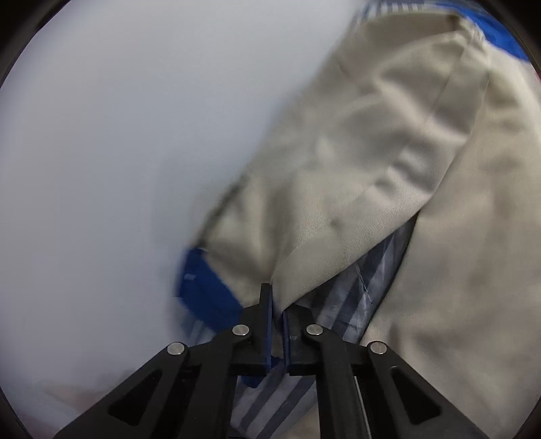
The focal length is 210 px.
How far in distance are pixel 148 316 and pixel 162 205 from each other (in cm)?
10.4

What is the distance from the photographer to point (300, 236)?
0.107 metres

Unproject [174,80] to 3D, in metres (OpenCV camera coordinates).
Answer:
(-0.071, -0.111, 0.110)

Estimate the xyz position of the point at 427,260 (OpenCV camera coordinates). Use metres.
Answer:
(0.090, 0.016, 0.095)

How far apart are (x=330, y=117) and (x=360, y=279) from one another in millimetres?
118

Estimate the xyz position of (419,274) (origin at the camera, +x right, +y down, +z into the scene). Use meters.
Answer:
(0.085, 0.024, 0.097)

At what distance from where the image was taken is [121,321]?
0.447ft

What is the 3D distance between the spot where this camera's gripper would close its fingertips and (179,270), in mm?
91

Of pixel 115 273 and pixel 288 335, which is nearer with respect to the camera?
pixel 288 335

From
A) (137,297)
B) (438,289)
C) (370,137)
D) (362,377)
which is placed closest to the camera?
(362,377)

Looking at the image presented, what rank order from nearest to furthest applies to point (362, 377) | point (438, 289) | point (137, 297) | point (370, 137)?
1. point (362, 377)
2. point (438, 289)
3. point (370, 137)
4. point (137, 297)

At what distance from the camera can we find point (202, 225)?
172 millimetres

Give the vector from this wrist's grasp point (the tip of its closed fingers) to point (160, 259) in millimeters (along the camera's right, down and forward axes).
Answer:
(-93, -14, 23)

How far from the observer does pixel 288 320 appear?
0.284 feet

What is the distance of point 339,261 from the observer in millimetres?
98

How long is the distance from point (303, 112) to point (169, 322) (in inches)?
9.05

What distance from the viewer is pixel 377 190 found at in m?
0.102

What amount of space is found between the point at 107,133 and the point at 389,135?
18.2 centimetres

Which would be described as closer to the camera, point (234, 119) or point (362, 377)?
point (362, 377)

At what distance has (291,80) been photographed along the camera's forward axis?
0.595ft

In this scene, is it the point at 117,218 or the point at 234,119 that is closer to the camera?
the point at 117,218

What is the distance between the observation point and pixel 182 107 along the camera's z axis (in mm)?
124

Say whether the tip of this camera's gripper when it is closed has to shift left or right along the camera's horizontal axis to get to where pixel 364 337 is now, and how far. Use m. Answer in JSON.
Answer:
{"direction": "right", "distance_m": 0.054}

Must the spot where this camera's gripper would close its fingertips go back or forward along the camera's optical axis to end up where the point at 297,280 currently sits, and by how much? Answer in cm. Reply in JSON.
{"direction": "back", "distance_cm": 2.9}

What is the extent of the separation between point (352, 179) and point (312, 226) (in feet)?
0.126

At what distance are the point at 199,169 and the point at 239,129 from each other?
0.166 feet

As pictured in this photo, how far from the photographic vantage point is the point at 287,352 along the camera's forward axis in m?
0.068
